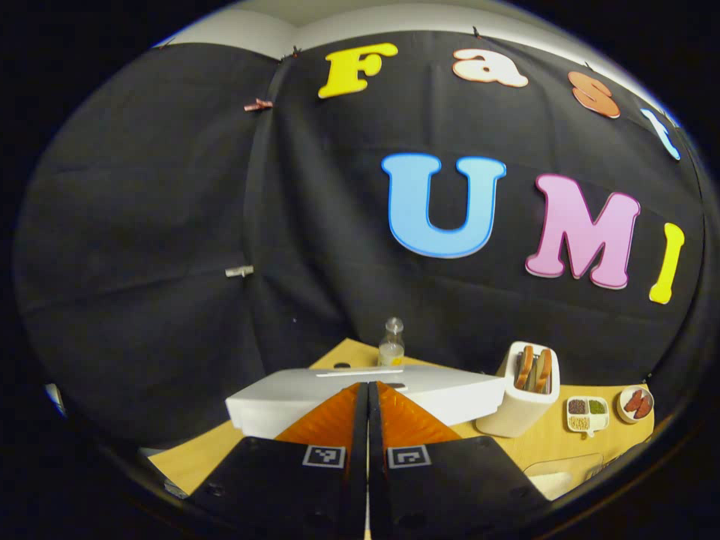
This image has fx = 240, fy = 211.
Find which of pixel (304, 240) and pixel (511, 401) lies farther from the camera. pixel (304, 240)
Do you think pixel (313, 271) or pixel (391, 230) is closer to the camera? pixel (391, 230)
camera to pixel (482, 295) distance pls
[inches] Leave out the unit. 21
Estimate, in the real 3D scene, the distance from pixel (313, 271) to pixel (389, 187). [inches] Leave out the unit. 15
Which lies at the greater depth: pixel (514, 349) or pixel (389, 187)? pixel (389, 187)
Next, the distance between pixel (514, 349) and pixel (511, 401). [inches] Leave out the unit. 6
